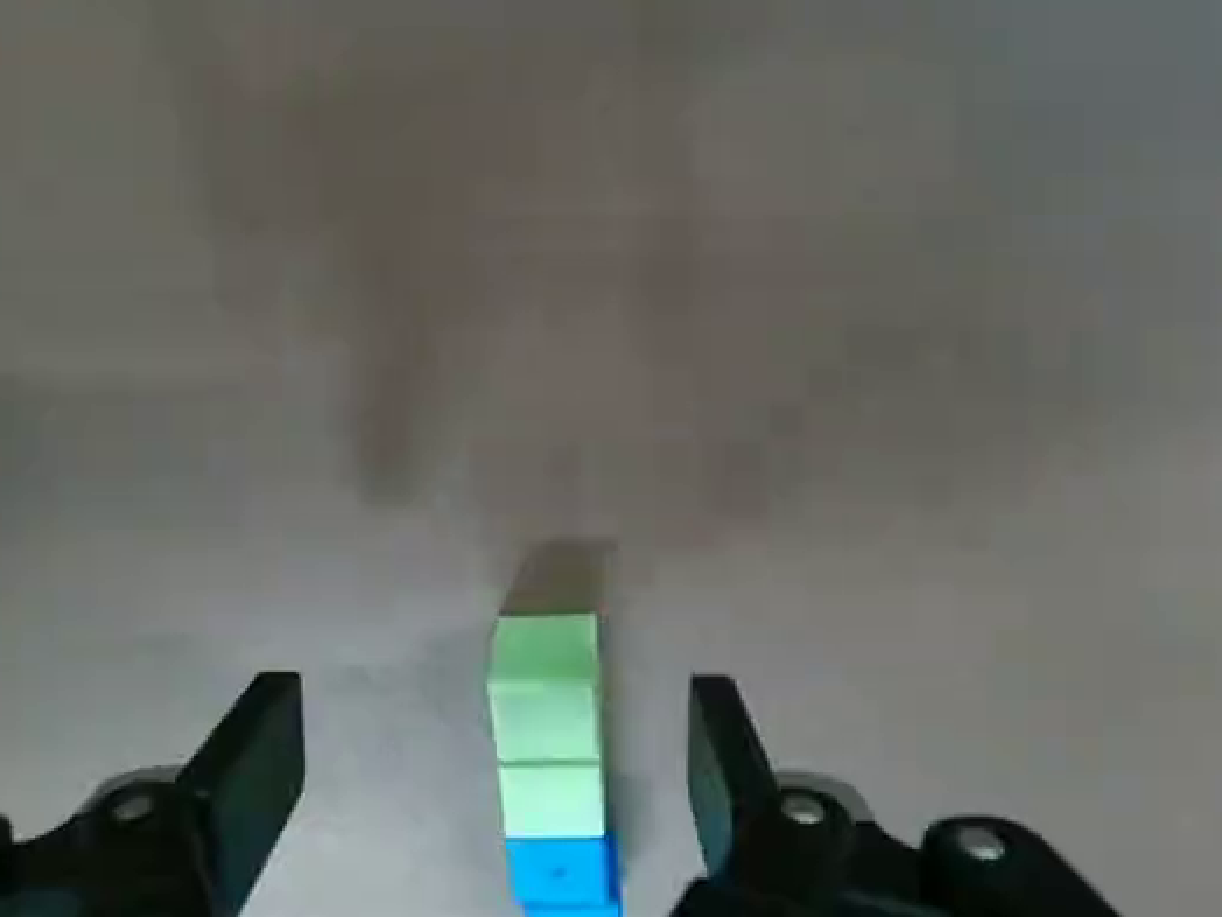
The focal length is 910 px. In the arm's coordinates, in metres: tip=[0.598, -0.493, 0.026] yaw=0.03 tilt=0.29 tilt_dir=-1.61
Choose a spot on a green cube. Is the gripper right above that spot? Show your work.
Green cube: at (549, 708)
Spot straight below the gripper: (501, 690)
Error right in the image ≈ 0.008 m
Error up in the image ≈ -0.003 m
Image right, in the arm's axes = (cos(yaw), sin(yaw)) = (cos(0.03), sin(0.03)) = (1.000, 0.030)
Image up, in the arm's axes = (-sin(yaw), cos(yaw)) = (-0.030, 1.000)
Move = error right × image right + error up × image up = 0.008 × (1.000, 0.030) + (-0.003) × (-0.030, 1.000) = (0.008, -0.003) m
Target = tip + move = (0.598, -0.493) + (0.008, -0.003) = (0.606, -0.496) m
Length of the move = √(0.008² + (-0.003)²) = 0.009 m
Lined up (within 0.02 m)? 0.009 < 0.02, so yes
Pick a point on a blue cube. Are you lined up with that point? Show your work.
Blue cube: at (563, 878)
Spot straight below the gripper: (501, 690)
Error right in the image ≈ 0.011 m
Error up in the image ≈ -0.047 m
Image right, in the arm's axes = (cos(yaw), sin(yaw)) = (cos(0.03), sin(0.03)) = (1.000, 0.030)
Image up, in the arm's axes = (-sin(yaw), cos(yaw)) = (-0.030, 1.000)
Move = error right × image right + error up × image up = 0.011 × (1.000, 0.030) + (-0.047) × (-0.030, 1.000) = (0.012, -0.047) m
Target = tip + move = (0.598, -0.493) + (0.012, -0.047) = (0.610, -0.540) m
Length of the move = √(0.012² + (-0.047)²) = 0.049 m
Lined up (within 0.02 m)? 0.049 ≥ 0.02, so no
